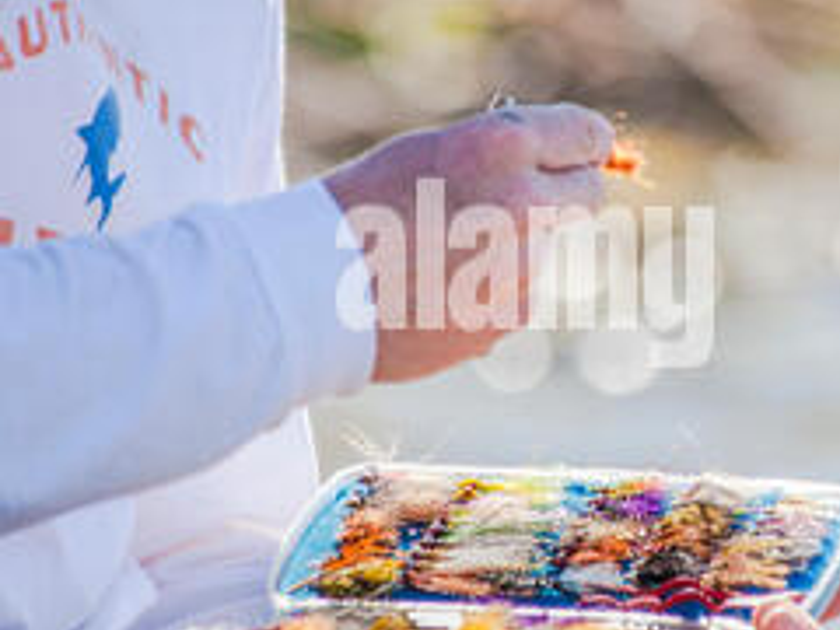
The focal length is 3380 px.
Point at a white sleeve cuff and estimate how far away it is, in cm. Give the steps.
Pixel: (313, 288)
Endpoints: (285, 190), (348, 393)
Apparent span = sqrt((348 - 285)**2 + (393 - 190)**2) = 213 px
Real span ~ 7.7 cm
Distance = focal length * real span / apparent span = 3380 * 7.7 / 213 = 122.2 cm
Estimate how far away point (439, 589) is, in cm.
135.6
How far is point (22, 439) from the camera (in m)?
1.186
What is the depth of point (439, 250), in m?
1.250
